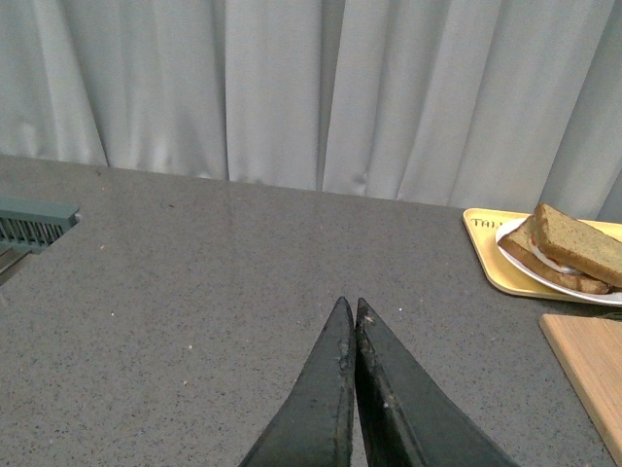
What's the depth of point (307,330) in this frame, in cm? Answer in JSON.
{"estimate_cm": 44.6}
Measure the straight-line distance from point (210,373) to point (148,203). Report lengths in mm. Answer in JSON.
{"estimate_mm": 393}
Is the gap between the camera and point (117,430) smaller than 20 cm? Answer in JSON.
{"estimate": false}
